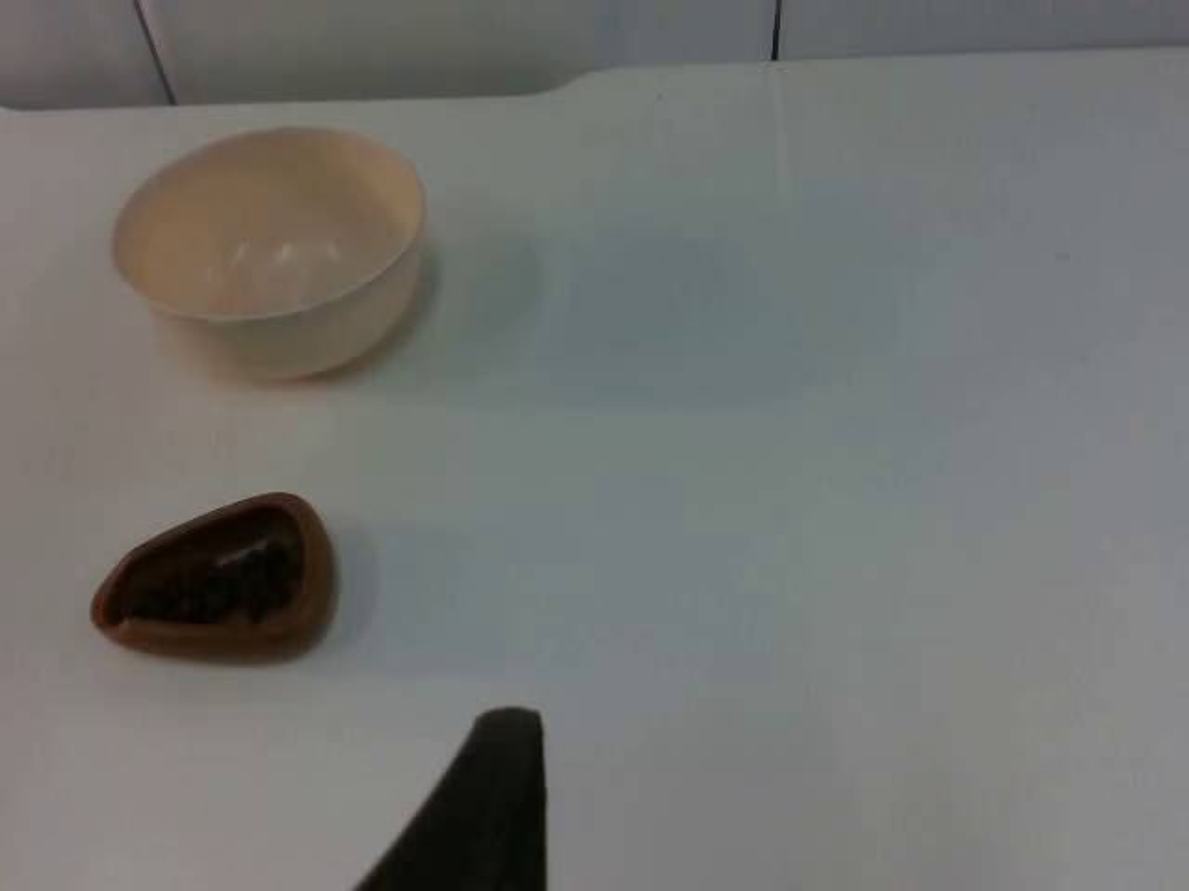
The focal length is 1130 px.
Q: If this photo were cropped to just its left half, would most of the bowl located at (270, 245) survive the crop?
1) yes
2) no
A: 1)
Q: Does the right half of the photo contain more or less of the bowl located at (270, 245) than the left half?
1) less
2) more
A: 1)
